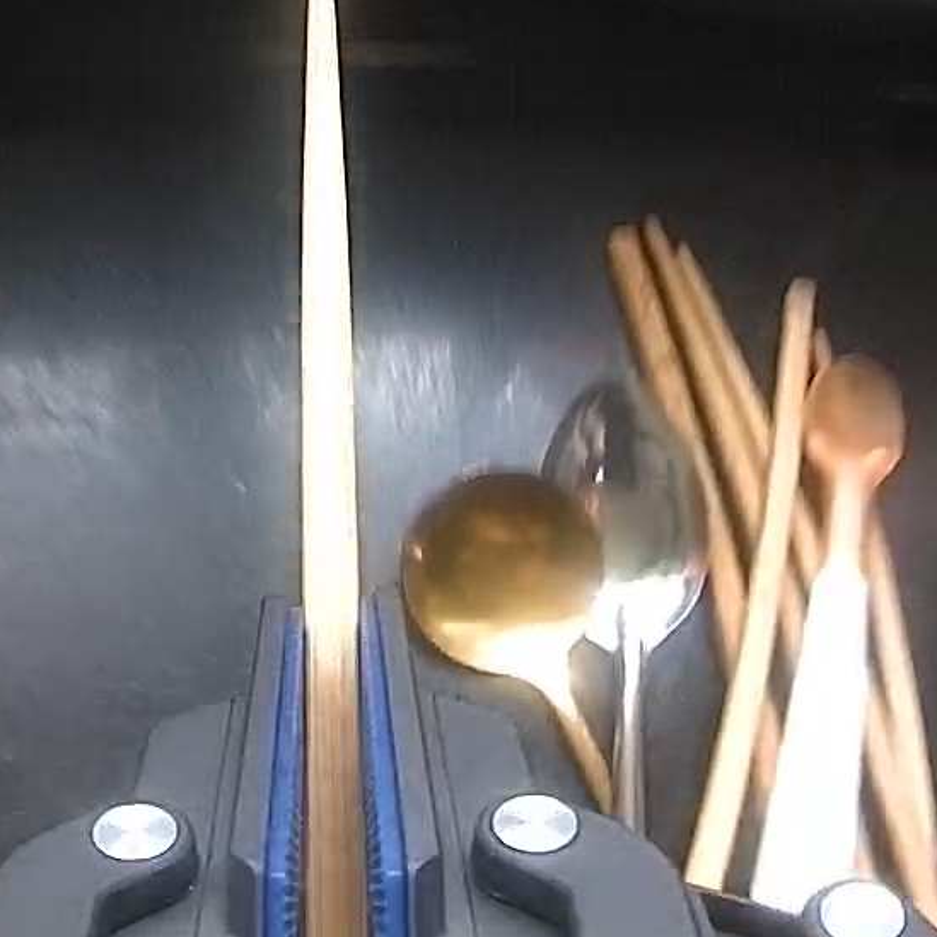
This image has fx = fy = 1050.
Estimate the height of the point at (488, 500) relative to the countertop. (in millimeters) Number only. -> 19
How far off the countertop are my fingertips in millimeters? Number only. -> 75
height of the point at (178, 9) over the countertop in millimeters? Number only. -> 17
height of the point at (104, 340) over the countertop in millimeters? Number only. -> 0
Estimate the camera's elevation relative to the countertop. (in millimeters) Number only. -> 202
